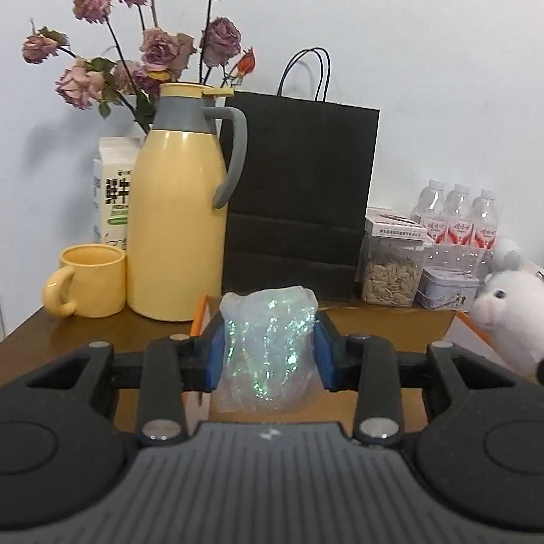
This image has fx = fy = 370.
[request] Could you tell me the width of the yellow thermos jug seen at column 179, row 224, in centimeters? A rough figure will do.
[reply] 13 cm
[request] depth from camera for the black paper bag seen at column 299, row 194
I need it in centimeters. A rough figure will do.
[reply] 60 cm
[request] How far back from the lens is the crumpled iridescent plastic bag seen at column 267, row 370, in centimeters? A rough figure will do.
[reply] 13 cm
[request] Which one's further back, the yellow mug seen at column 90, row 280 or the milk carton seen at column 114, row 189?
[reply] the milk carton
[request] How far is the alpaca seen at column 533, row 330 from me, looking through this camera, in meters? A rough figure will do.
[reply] 0.17 m
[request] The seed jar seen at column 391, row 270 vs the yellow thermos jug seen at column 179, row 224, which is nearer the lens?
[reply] the yellow thermos jug
